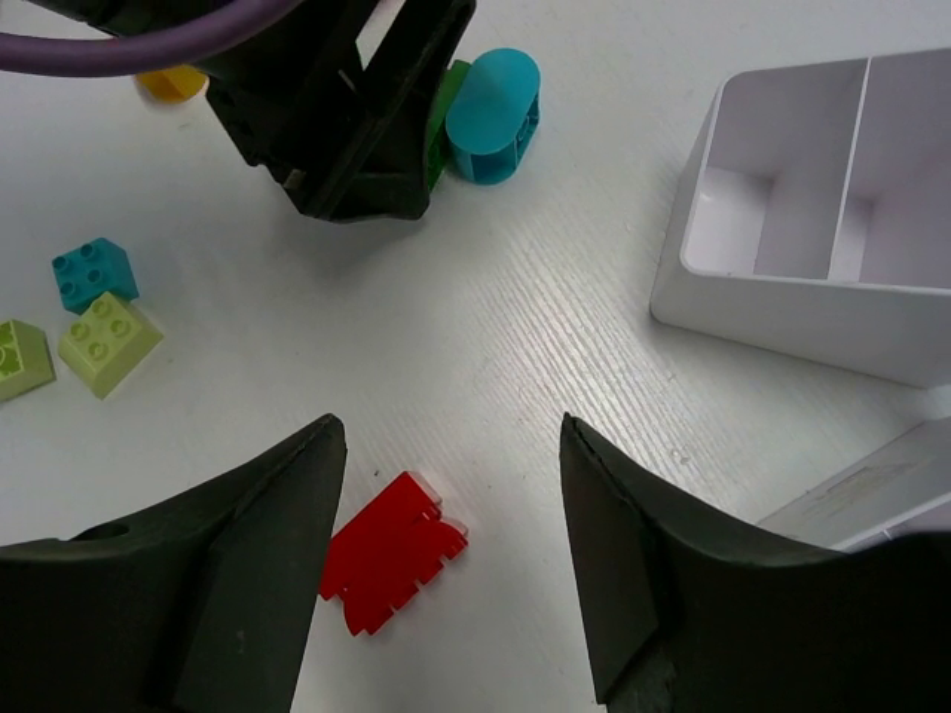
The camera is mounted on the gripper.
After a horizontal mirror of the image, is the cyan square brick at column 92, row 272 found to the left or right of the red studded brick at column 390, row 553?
right
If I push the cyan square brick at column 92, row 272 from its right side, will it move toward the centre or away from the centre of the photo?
away from the centre
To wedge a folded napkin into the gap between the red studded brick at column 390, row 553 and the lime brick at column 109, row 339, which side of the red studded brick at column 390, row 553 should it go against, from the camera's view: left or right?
left
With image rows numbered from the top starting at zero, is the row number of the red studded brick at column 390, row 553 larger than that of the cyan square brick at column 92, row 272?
yes
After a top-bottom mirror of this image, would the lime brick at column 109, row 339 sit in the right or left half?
left
